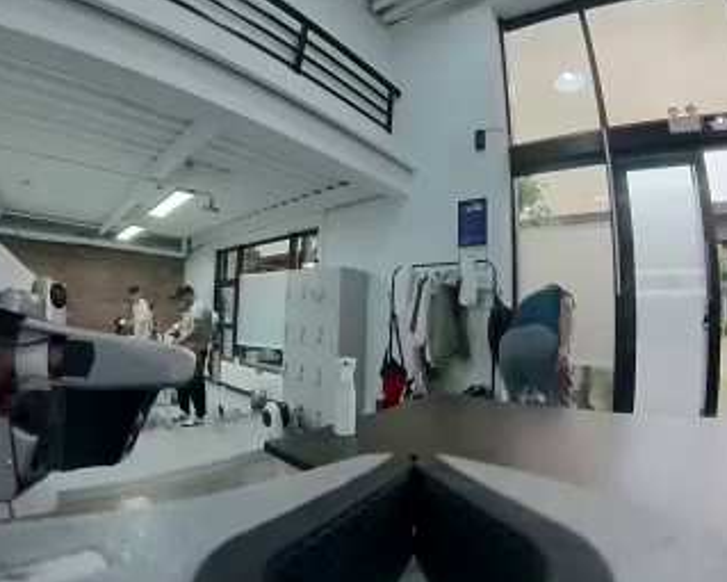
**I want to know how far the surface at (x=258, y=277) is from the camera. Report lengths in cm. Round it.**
553

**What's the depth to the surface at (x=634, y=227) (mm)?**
2285

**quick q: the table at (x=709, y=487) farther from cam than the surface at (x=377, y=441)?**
no

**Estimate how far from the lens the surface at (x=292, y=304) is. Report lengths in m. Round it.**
3.84

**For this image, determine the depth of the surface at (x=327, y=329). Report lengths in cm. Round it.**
348

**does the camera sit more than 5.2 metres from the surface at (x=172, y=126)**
no

